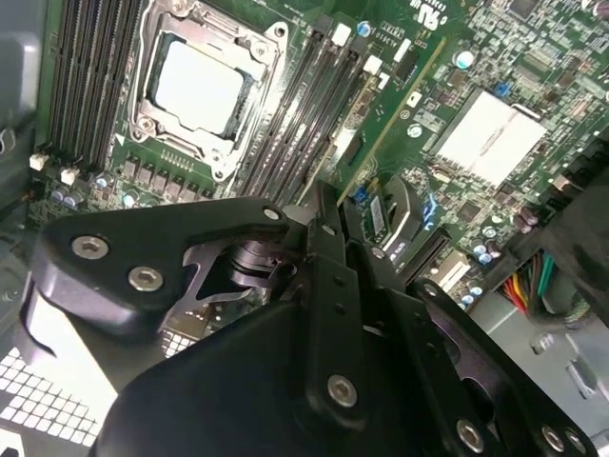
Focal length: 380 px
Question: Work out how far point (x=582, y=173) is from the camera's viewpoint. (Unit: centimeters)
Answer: 21.3 centimeters

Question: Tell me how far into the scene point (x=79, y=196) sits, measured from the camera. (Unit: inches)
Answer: 10.4 inches

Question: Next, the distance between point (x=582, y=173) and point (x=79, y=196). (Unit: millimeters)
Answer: 322 millimeters

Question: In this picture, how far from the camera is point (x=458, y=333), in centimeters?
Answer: 10.6 centimeters

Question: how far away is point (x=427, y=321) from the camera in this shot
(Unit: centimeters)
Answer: 9.5 centimeters

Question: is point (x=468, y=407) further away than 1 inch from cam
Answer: yes

